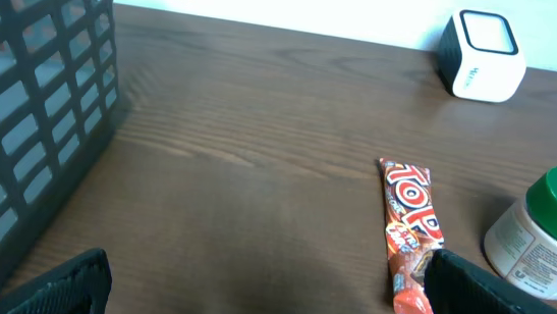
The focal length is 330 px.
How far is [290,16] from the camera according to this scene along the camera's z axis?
564mm

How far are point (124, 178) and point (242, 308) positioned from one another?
155 mm

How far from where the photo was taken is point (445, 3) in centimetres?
52.7

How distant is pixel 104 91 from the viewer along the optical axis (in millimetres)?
272

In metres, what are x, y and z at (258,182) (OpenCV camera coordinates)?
(-0.020, 0.024, 0.309)

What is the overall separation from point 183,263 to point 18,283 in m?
0.108

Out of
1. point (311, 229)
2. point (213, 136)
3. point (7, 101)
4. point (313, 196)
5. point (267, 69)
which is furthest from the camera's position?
point (267, 69)

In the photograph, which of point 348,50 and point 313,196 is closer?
point 313,196

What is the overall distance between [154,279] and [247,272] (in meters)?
0.067

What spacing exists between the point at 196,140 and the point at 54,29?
16.9 centimetres

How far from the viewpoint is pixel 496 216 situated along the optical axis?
1.042ft

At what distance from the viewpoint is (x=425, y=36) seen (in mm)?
563

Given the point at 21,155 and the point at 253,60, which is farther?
the point at 253,60

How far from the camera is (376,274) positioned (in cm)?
25.8

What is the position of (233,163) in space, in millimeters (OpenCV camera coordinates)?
(-44, 6, 323)

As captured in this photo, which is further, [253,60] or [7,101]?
[253,60]

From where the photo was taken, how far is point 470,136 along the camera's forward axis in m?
0.408

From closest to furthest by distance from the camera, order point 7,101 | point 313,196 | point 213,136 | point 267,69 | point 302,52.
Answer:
point 7,101 < point 313,196 < point 213,136 < point 267,69 < point 302,52

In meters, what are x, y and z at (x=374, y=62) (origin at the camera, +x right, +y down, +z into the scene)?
(0.149, -0.147, 0.519)

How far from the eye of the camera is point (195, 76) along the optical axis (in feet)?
1.404

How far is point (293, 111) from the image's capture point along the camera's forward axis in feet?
1.306

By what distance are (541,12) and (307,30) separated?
0.364 m

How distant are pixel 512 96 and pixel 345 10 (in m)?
0.285
